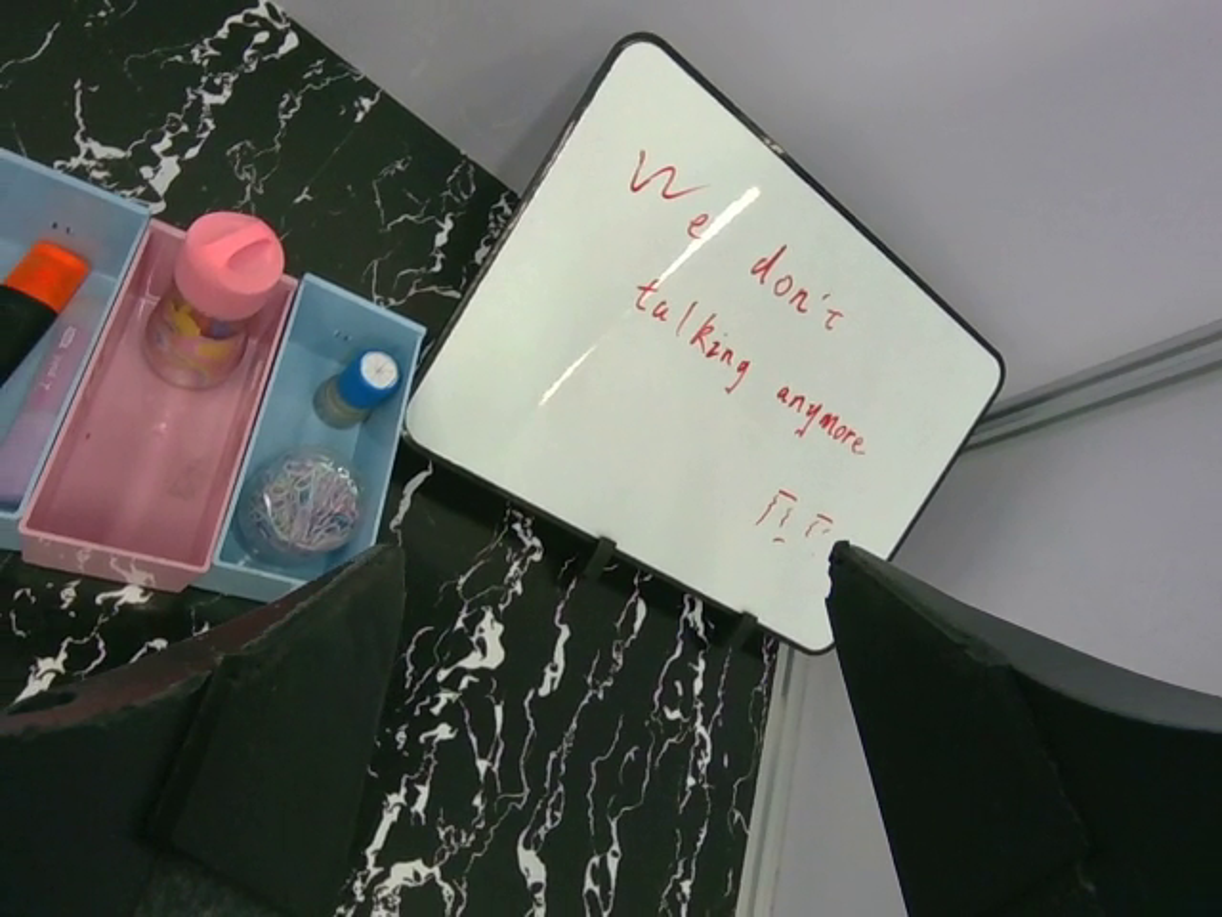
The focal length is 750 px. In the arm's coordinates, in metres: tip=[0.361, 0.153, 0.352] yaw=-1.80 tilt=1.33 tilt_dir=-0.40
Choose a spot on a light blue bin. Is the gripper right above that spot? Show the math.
Light blue bin: at (333, 323)
Spot straight below the gripper: (263, 709)
Offset right in the picture ≈ -0.010 m, after correcting for the viewing angle (in raw pixels, the point is right of the landing spot)
Offset up in the picture ≈ 0.208 m
Picture right, in the arm's axes = (cos(yaw), sin(yaw)) = (cos(-1.80), sin(-1.80)) = (-0.227, -0.974)
Picture up, in the arm's axes = (-sin(yaw), cos(yaw)) = (0.974, -0.227)
Move = offset right × picture right + offset up × picture up = -0.010 × (-0.227, -0.974) + 0.208 × (0.974, -0.227) = (0.205, -0.037) m
Goal = tip + move = (0.361, 0.153) + (0.205, -0.037) = (0.566, 0.116) m
Distance to move = √(0.205² + (-0.037)²) = 0.208 m
Lined up (within 0.02 m)? 0.208 ≥ 0.02, so no
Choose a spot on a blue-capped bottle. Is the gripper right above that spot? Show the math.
Blue-capped bottle: at (346, 400)
Spot straight below the gripper: (263, 709)
Offset right in the picture ≈ 0.010 m
Offset up in the picture ≈ 0.174 m
Picture right, in the arm's axes = (cos(yaw), sin(yaw)) = (cos(-1.80), sin(-1.80)) = (-0.227, -0.974)
Picture up, in the arm's axes = (-sin(yaw), cos(yaw)) = (0.974, -0.227)
Move = offset right × picture right + offset up × picture up = 0.010 × (-0.227, -0.974) + 0.174 × (0.974, -0.227) = (0.167, -0.049) m
Goal = tip + move = (0.361, 0.153) + (0.167, -0.049) = (0.528, 0.104) m
Distance to move = √(0.167² + (-0.049)²) = 0.174 m
Lined up (within 0.02 m)? 0.174 ≥ 0.02, so no
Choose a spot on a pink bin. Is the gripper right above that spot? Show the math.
Pink bin: at (128, 501)
Spot straight below the gripper: (263, 709)
Offset right in the picture ≈ -0.085 m
Offset up in the picture ≈ 0.101 m
Picture right, in the arm's axes = (cos(yaw), sin(yaw)) = (cos(-1.80), sin(-1.80)) = (-0.227, -0.974)
Picture up, in the arm's axes = (-sin(yaw), cos(yaw)) = (0.974, -0.227)
Move = offset right × picture right + offset up × picture up = -0.085 × (-0.227, -0.974) + 0.101 × (0.974, -0.227) = (0.118, 0.060) m
Goal = tip + move = (0.361, 0.153) + (0.118, 0.060) = (0.479, 0.213) m
Distance to move = √(0.118² + 0.060²) = 0.132 m
Lined up (within 0.02 m)? 0.132 ≥ 0.02, so no
